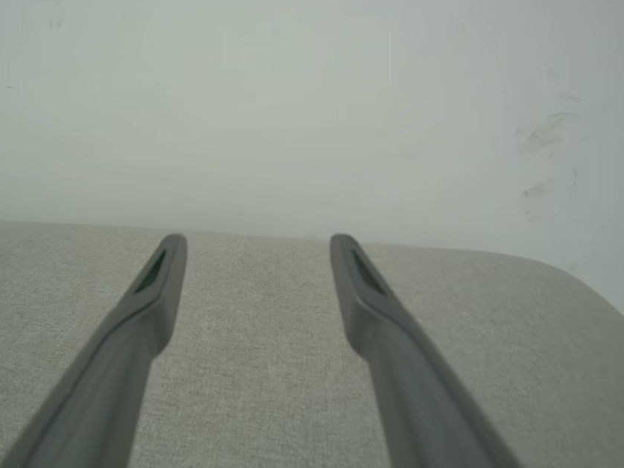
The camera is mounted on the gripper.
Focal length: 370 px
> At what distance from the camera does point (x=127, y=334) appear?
About 0.071 m.
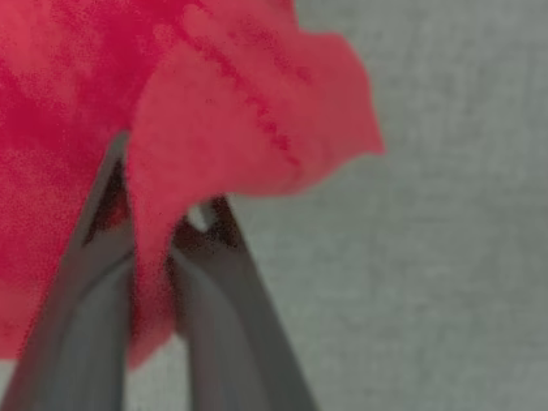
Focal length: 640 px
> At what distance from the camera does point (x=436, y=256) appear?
About 0.159 m.
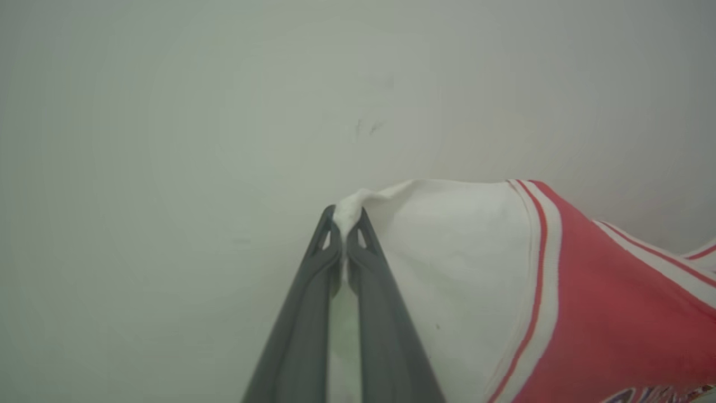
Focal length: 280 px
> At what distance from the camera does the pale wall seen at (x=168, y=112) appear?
About 0.203 m.
